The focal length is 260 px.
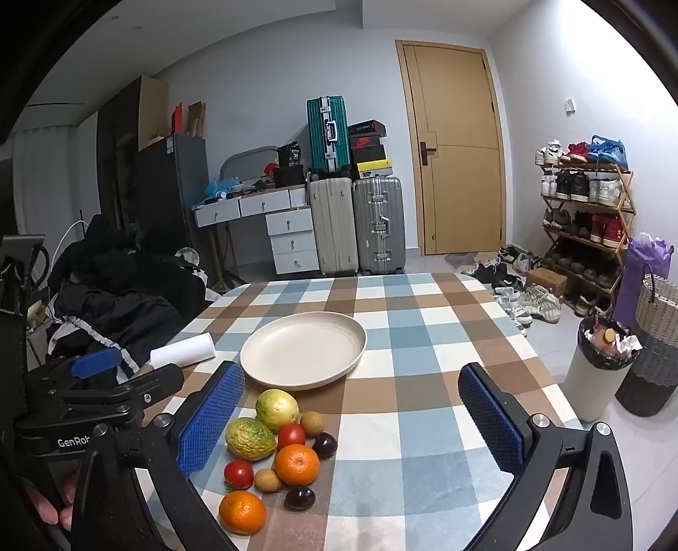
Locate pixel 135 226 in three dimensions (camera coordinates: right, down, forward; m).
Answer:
(-2.158, -0.670, 1.871)

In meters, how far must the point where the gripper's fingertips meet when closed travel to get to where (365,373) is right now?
0.25

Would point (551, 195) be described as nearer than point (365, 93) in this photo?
Yes

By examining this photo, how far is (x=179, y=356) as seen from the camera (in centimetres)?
38.3

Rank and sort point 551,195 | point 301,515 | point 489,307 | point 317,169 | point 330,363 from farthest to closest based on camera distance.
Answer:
1. point 317,169
2. point 551,195
3. point 489,307
4. point 330,363
5. point 301,515

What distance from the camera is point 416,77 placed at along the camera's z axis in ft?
5.99

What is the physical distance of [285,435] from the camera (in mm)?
240

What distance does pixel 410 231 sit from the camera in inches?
95.53

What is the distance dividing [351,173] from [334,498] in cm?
205.3

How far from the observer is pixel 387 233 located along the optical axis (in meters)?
1.93

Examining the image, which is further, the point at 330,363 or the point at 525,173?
the point at 525,173

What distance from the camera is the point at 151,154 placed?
160.0 cm

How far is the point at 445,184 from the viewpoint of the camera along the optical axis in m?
2.26

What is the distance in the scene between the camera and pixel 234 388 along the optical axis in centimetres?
9.9

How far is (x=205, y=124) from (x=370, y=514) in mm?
3112

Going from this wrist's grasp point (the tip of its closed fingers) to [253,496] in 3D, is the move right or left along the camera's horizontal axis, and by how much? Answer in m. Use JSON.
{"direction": "left", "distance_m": 0.089}

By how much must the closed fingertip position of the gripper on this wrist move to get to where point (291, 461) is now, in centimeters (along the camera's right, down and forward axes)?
(-5.6, 11.8, 7.1)

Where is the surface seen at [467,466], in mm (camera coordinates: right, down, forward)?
(116, 174, 199)

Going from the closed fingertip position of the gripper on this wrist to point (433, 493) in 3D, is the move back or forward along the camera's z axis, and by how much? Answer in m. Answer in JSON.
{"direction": "forward", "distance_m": 0.051}

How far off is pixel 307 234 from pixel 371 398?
1814 mm

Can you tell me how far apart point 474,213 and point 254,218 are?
2.17 metres

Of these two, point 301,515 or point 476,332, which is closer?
point 301,515

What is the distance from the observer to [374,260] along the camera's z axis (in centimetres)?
201.7

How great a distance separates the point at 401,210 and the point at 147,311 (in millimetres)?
1738

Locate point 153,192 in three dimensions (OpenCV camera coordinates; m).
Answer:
(-1.821, -0.930, 1.751)

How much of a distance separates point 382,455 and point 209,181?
9.031ft

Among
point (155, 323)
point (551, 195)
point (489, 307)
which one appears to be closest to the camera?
point (489, 307)
